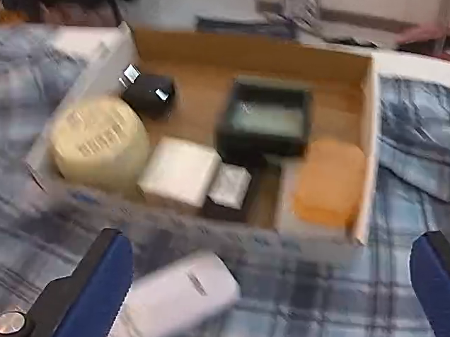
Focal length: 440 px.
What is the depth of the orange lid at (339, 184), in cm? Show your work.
Actual size ≈ 4.5 cm
Edges: (296, 176), (364, 189)
Apparent size = √((364 - 296)² + (189 - 176)²) = 69 px
Depth = focal length × actual size / apparent size = 440 × 4.5 / 69 = 28.7 cm
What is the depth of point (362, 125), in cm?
36.0
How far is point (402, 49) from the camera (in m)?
1.564
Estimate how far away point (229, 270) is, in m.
0.273
